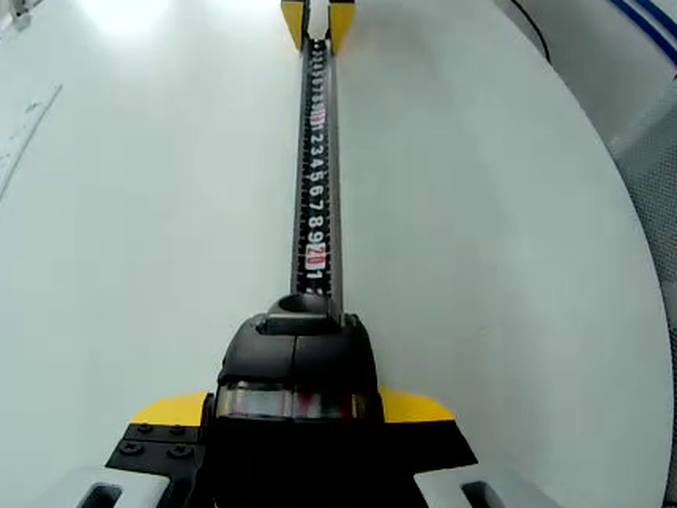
| lens-to-tape measure at <294, 448> distance (inches) | 3 |
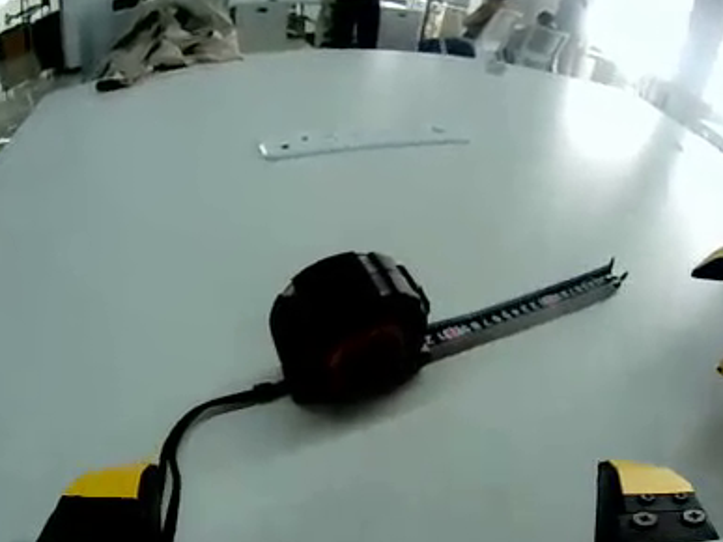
| lens-to-surface at <215, 38> distance (inches) | 32 |
